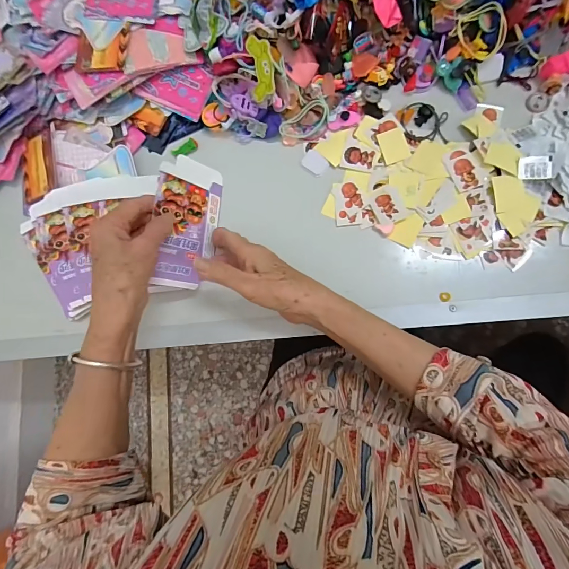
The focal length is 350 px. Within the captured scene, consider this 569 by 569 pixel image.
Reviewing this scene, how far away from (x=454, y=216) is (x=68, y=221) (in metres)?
0.45

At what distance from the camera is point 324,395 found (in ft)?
1.30

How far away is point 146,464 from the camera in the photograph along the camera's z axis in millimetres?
1059

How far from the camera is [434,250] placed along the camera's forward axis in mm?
380

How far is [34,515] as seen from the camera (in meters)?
0.28

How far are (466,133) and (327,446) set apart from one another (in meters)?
0.36

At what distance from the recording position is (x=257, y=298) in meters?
0.32

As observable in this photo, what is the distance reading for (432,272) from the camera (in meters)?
0.38

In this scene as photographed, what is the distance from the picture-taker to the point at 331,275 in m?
0.41

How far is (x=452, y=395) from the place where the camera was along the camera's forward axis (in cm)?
27.9

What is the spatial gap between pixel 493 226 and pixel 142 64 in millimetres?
450

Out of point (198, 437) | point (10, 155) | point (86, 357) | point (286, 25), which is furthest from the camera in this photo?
point (198, 437)

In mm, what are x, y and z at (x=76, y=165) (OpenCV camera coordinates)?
(-266, -153, 454)

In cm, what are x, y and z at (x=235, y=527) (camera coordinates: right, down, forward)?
(-2.6, 13.4, 19.9)

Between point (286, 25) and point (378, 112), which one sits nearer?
point (286, 25)

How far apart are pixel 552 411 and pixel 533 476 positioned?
0.168 feet

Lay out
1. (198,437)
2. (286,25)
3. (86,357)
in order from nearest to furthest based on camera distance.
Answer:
1. (86,357)
2. (286,25)
3. (198,437)

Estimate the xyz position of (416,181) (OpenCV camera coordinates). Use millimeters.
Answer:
(152, -118, 384)

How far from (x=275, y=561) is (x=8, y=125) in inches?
21.93

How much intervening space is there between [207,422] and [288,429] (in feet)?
2.78

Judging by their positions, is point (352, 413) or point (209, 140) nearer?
point (352, 413)

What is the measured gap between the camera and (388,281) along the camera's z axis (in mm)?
387

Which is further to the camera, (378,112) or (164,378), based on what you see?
(164,378)
